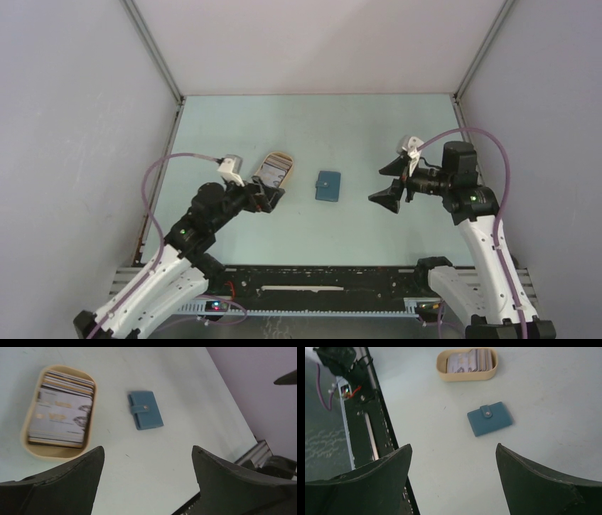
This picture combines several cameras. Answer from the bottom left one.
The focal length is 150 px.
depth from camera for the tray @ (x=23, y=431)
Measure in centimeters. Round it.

24 centimeters

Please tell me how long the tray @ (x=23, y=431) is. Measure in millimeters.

185 millimeters

